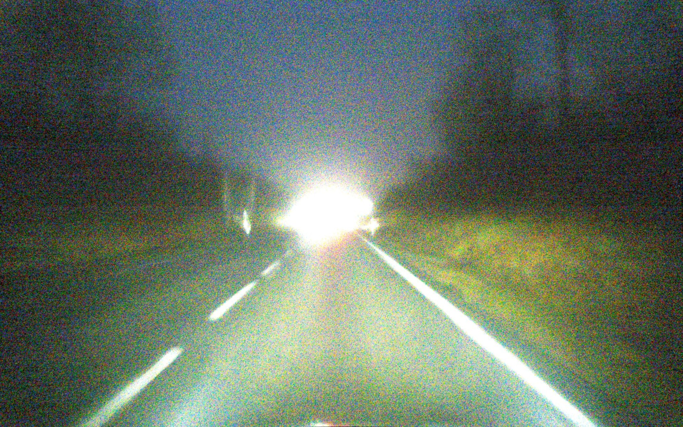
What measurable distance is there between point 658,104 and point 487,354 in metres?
10.1

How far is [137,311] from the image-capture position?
8965 mm

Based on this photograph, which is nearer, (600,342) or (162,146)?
(600,342)

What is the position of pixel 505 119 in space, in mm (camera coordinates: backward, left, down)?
(-29769, -8206, -4482)

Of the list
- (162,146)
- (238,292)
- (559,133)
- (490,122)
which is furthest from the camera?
(162,146)

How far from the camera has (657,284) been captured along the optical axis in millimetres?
10745

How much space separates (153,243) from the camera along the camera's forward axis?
2644cm

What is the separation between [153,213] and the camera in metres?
33.9

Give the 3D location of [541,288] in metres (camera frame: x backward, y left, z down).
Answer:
(-14.12, -4.78, 1.83)

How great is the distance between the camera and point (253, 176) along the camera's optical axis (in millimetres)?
51693

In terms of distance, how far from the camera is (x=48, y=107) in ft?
85.3

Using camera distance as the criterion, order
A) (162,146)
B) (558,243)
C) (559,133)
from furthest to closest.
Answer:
(162,146) > (559,133) > (558,243)

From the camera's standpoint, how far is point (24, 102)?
2499 centimetres

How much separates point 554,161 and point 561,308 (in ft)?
49.3

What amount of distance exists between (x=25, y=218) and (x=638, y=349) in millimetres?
17710

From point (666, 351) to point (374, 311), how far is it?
4.13m

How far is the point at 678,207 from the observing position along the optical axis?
13.8 meters

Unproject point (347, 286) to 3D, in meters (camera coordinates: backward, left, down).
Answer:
(-11.78, -0.01, 1.50)

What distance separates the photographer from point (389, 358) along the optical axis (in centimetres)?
622

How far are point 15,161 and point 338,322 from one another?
17.3 meters

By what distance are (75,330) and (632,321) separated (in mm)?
8647

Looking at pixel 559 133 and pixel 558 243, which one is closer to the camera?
pixel 558 243

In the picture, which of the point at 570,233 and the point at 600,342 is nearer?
the point at 600,342
